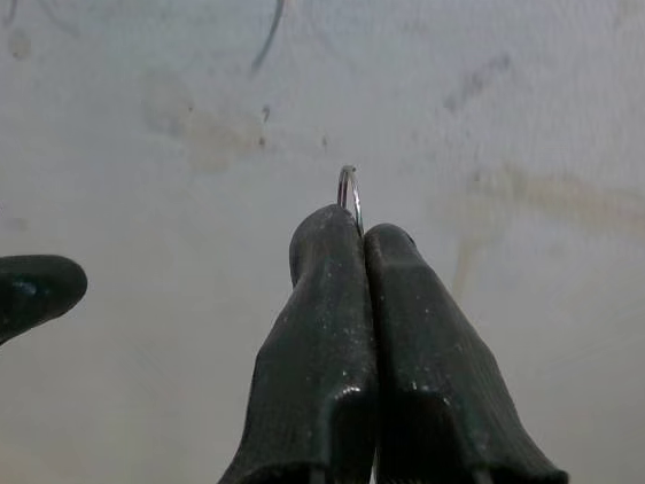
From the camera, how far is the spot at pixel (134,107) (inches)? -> around 16.4 inches
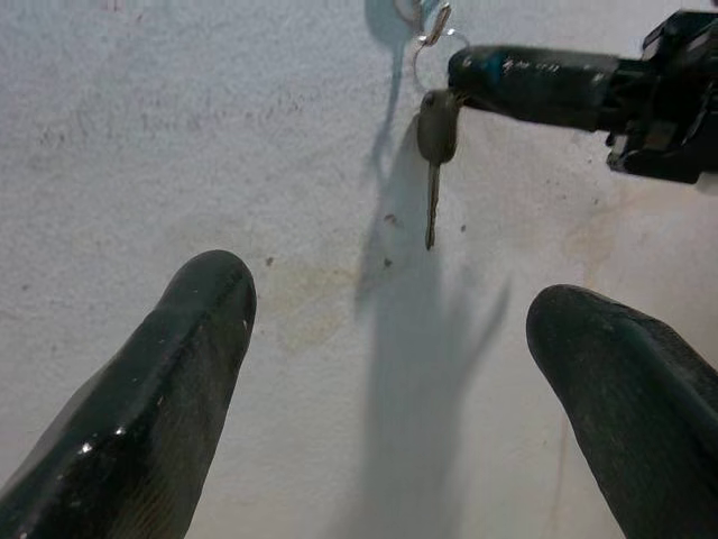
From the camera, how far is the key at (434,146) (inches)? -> around 8.9 inches
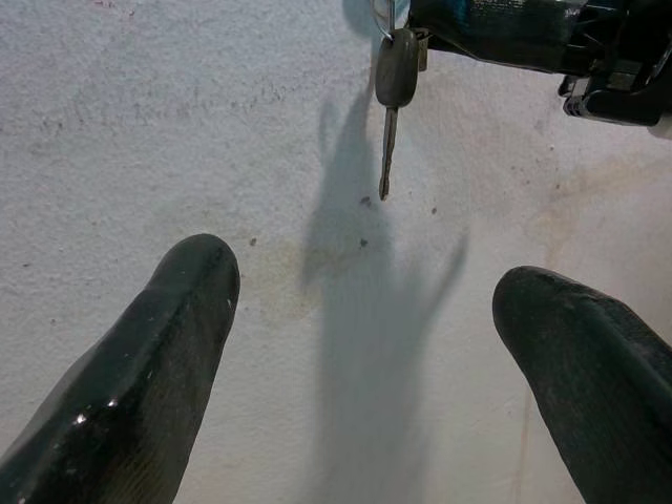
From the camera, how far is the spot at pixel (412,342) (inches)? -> around 12.1 inches
